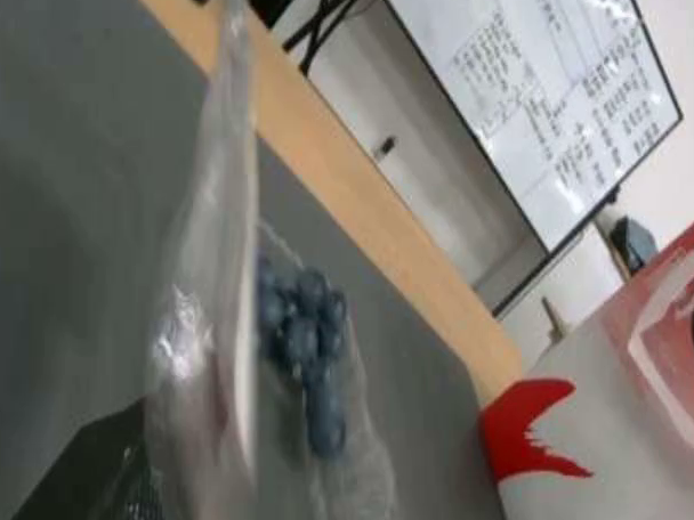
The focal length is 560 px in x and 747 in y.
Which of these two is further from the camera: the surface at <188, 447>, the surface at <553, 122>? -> the surface at <553, 122>
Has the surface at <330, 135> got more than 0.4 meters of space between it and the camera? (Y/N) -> Y
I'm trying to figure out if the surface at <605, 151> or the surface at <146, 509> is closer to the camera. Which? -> the surface at <146, 509>
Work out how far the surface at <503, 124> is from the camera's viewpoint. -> 2.75 meters
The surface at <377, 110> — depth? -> 3.01 meters
